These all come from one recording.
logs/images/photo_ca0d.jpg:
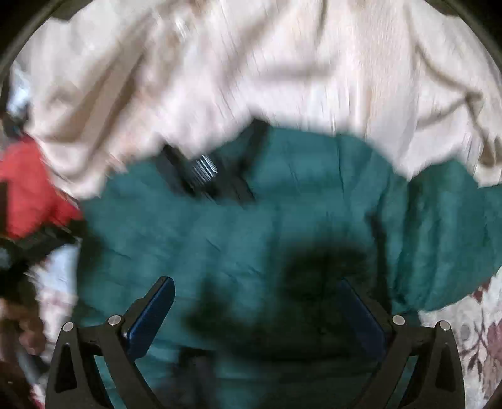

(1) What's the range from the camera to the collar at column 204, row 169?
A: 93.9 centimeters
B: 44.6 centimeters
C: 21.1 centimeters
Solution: C
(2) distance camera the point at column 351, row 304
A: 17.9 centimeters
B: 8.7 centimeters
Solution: B
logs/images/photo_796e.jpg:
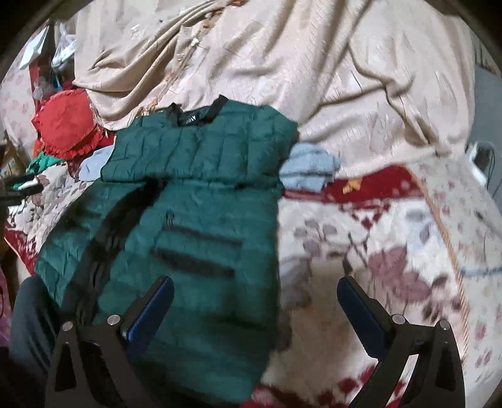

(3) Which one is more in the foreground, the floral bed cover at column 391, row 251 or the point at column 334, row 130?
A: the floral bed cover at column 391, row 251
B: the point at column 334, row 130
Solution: A
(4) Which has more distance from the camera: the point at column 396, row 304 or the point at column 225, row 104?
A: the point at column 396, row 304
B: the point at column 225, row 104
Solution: B
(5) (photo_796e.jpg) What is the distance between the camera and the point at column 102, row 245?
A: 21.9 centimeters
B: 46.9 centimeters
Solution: A
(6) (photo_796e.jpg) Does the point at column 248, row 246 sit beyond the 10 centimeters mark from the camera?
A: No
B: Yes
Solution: B
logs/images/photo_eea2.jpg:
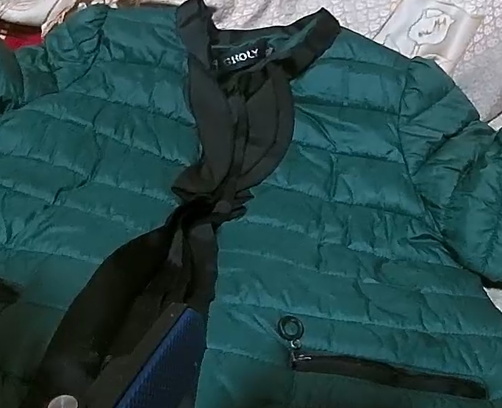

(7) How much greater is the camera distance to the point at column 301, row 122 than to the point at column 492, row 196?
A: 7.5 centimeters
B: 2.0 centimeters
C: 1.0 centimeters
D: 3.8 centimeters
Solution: A
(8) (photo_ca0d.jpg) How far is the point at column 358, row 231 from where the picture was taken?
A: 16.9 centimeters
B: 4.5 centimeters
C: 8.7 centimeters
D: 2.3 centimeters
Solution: A
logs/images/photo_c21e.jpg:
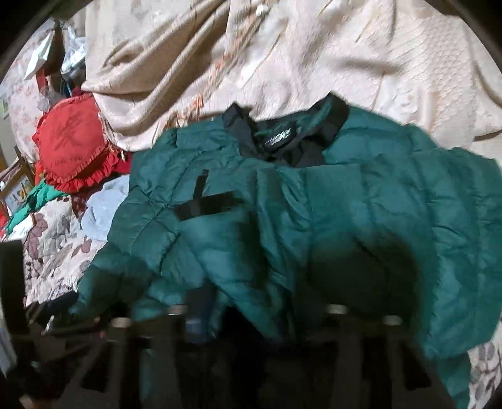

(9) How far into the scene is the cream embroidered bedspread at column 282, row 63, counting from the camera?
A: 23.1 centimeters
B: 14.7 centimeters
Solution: A
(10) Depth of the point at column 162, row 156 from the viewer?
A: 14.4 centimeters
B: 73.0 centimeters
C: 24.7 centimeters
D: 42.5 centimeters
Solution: C
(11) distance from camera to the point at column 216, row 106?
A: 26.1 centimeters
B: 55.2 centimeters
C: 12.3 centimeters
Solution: A
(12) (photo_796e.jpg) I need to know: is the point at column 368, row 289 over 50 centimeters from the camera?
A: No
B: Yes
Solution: A
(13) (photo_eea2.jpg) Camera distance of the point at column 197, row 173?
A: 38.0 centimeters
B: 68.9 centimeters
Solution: A
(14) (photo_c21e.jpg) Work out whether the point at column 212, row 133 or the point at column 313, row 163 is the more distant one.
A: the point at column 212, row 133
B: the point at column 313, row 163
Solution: A
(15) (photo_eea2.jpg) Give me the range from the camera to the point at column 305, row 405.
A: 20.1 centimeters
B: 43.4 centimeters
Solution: A
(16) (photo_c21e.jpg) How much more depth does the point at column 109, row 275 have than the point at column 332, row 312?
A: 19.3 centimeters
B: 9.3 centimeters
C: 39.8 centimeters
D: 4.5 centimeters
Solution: B
